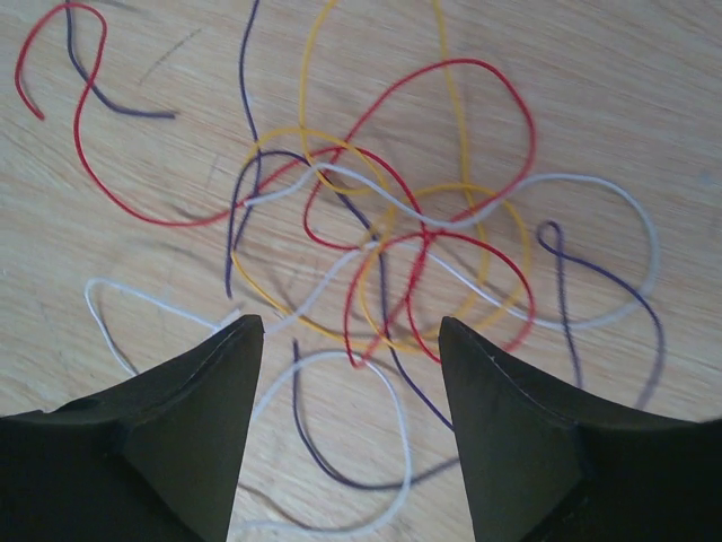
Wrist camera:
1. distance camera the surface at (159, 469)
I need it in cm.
7.6cm
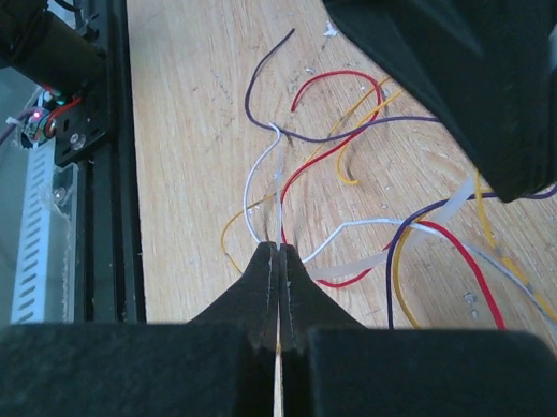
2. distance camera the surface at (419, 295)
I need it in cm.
19.6cm
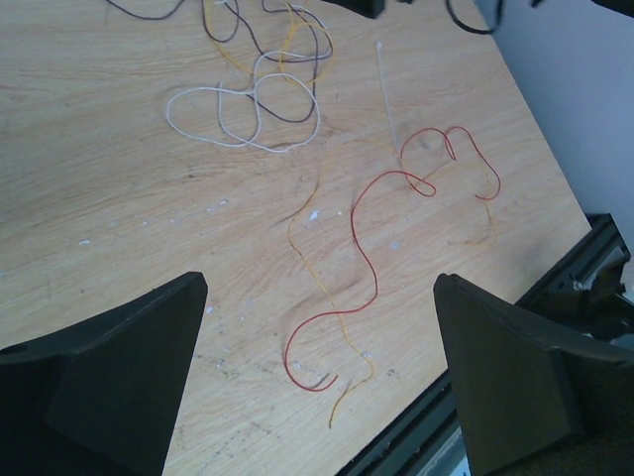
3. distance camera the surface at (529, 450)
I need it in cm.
8.1cm
